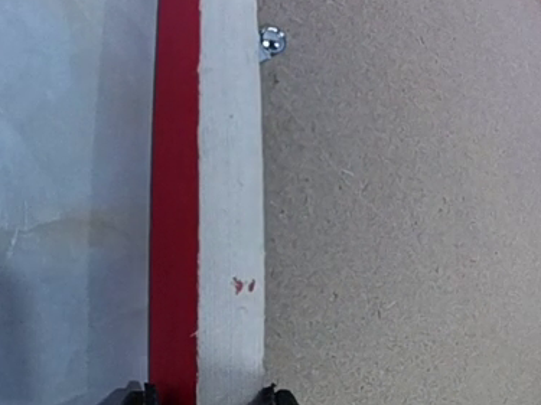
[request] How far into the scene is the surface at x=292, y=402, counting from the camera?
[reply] 8.8 cm
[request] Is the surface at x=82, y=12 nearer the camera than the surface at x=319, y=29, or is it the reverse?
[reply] the surface at x=82, y=12
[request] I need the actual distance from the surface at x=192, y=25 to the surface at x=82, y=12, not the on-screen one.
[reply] 2.5 cm
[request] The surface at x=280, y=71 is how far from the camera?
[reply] 12.7 cm
